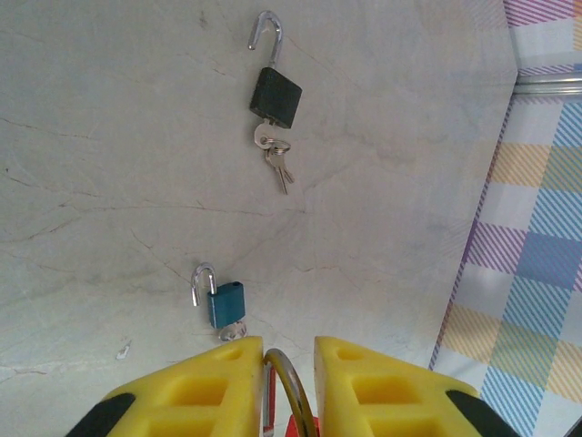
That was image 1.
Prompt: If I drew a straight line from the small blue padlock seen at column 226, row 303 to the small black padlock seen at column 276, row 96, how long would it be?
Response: 13.7 centimeters

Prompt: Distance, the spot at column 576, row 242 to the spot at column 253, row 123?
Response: 67.3 centimeters

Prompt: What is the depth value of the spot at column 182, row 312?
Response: 22.2 centimeters

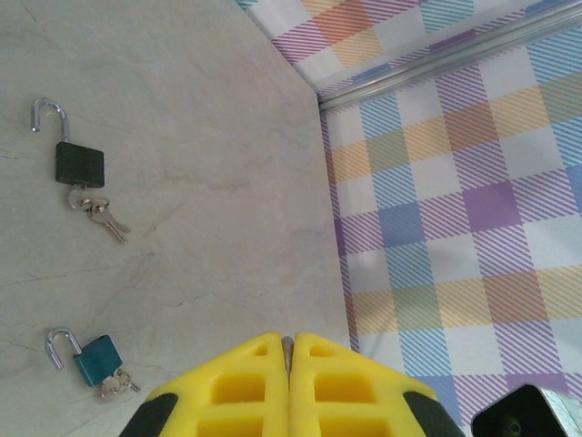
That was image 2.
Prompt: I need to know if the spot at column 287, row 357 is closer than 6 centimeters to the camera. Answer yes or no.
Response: no

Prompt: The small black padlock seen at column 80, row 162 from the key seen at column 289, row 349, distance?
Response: 24.5 centimeters

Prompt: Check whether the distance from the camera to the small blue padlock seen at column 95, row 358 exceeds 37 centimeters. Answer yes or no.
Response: no

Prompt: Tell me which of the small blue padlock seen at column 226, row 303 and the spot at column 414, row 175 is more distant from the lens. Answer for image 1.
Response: the spot at column 414, row 175

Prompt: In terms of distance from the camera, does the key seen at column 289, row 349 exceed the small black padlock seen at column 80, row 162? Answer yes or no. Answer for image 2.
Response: no

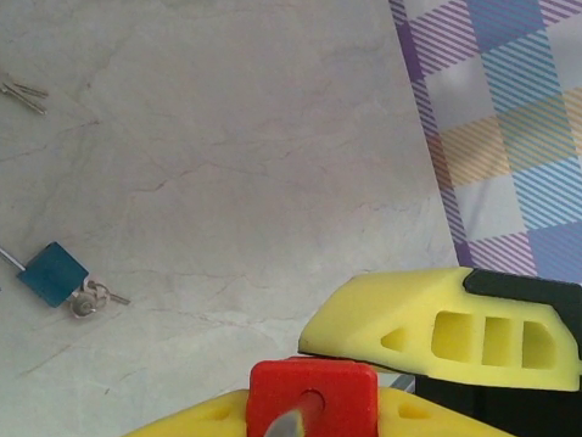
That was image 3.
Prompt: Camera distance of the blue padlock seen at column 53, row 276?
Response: 24.4 centimeters

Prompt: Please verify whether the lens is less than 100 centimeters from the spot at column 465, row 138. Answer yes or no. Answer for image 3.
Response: yes

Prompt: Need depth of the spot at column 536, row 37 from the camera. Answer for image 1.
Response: 61.3 centimeters

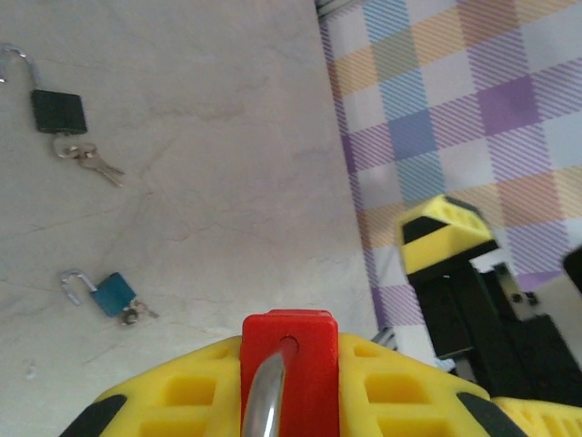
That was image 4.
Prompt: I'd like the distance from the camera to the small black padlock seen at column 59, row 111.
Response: 25.6 centimeters

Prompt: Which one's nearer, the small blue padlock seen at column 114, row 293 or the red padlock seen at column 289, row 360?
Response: the red padlock

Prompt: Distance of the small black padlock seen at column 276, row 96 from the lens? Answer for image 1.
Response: 22.8 centimeters

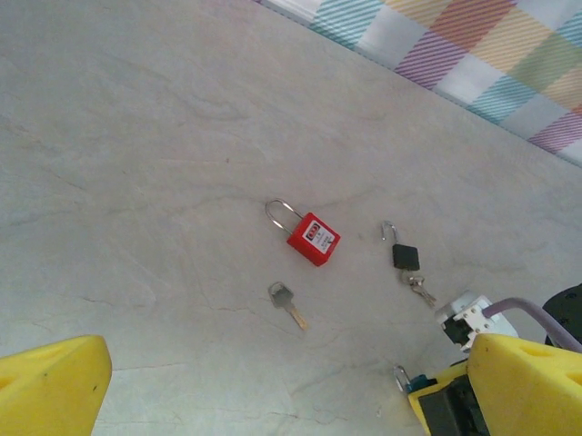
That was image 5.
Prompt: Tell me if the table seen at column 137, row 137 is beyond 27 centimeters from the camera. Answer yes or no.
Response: yes

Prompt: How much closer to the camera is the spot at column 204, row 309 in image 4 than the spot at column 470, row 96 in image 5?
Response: 32.6 centimeters

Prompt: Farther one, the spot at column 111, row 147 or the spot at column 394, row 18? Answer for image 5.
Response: the spot at column 394, row 18

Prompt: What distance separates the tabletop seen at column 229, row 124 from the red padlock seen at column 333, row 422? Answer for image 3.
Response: 32.5 centimeters

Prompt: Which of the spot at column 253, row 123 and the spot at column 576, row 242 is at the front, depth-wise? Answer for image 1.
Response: the spot at column 253, row 123

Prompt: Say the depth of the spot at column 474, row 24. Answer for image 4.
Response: 66.8 centimeters

